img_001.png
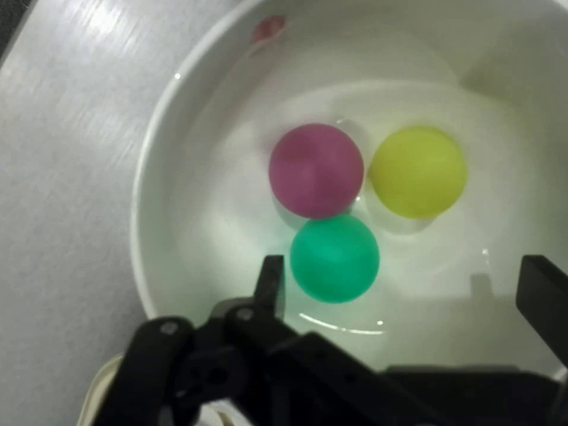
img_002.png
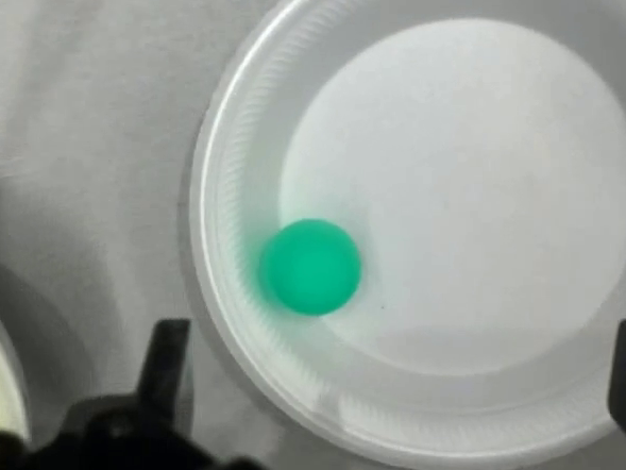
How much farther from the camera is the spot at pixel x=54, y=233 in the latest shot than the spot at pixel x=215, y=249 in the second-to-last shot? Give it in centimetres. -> 14.9 cm.
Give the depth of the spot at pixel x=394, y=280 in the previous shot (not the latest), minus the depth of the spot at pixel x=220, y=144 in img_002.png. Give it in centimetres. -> -9.9 cm.
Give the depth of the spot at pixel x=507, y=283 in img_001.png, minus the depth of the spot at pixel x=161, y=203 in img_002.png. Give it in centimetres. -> -14.0 cm.
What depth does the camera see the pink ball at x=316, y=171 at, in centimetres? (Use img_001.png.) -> 16.8 cm.
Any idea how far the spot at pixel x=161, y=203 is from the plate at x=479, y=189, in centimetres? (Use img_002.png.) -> 13.7 cm.
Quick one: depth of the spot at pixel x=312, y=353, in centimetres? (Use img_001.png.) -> 9.2 cm.
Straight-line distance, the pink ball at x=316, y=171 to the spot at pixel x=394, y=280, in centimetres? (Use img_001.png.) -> 8.0 cm.
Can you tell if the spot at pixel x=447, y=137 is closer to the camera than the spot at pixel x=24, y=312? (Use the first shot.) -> Yes.
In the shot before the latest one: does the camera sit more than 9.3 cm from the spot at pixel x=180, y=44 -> Yes.
